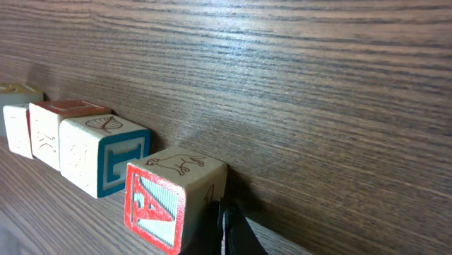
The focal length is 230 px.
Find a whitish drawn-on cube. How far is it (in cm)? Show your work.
Pixel: (176, 179)
Edge pixels: (128, 163), (201, 212)
Size in the image = √((201 − 128)² + (212 − 163)²) = 88 px
Physical size ≈ 3.3 cm
Depth = focal length × physical size ÷ size in the image = 230 × 3.3 ÷ 88 = 8.6 cm
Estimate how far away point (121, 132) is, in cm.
10.8
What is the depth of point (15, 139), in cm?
13.7
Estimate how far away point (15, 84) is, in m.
0.174
